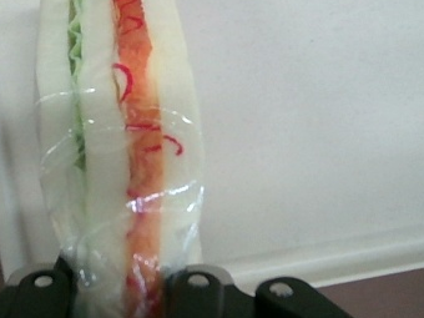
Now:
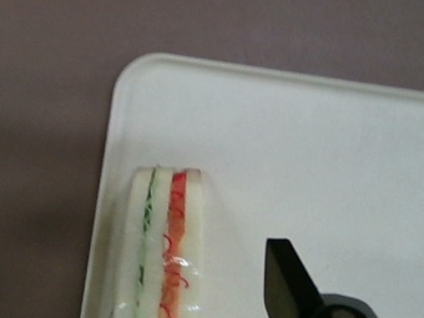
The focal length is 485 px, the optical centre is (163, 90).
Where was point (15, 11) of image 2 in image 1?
out of view
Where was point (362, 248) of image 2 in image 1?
[350, 4]
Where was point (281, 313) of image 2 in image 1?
on the gripper
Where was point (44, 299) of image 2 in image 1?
out of view
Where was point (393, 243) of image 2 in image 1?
out of view
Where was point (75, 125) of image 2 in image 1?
out of view
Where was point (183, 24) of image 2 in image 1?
out of view
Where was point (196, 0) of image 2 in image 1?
out of view
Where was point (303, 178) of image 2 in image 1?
out of view
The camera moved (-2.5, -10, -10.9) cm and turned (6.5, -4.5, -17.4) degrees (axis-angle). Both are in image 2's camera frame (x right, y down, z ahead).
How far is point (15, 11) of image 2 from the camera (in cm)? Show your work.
Match in image 1: out of view, so can't triangulate
Estimated depth ≈ 36.2 cm
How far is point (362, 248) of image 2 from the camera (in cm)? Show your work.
Match in image 1: (350, 4)
Lens distortion: small
With the camera's turn undone = (350, 4) rotated by (-6.5, 4.5, 17.4) degrees = (403, 124)
Parallax in y = 124 - 248 = -124 px
Pixels from centre = 124 - 90 = 34 px
Depth = (focal length · move down - pixels from centre · move ahead) / parallax = (485 · (-10) - 34 · (-10.9)) / (-124) = (-4850 - (-370.6)) / (-124) = -4479.4 / (-124) = 36.1 cm
